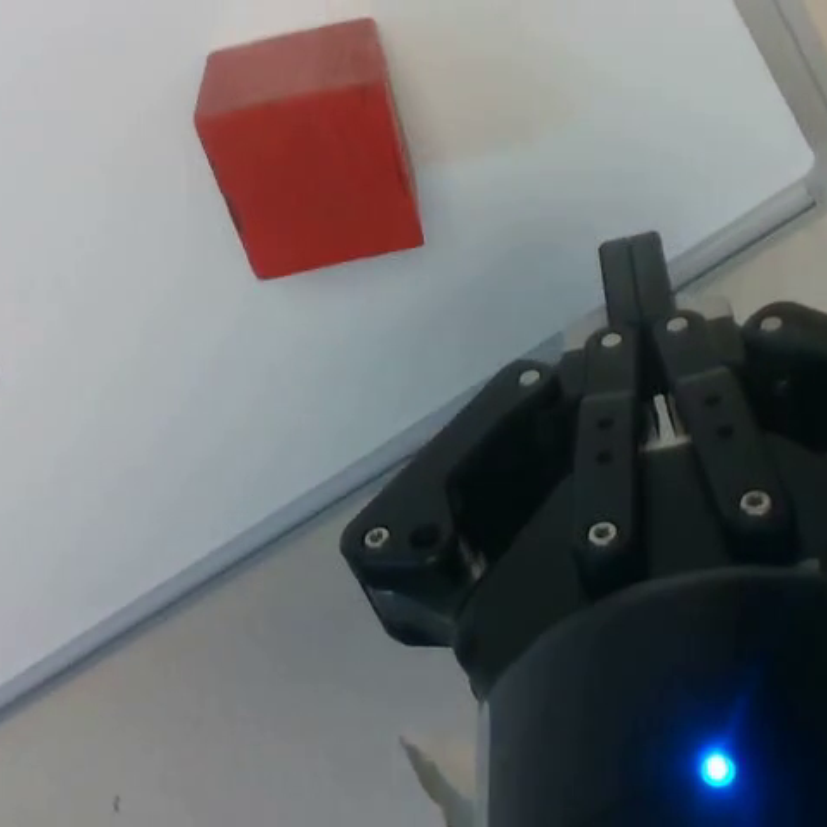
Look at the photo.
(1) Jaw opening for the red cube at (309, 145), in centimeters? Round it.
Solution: Approx. 5 centimeters
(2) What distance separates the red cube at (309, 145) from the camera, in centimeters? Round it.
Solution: Approx. 27 centimeters
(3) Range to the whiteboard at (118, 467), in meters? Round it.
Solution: Approx. 0.40 meters
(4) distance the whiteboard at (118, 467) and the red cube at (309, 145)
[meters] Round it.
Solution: Approx. 0.18 meters
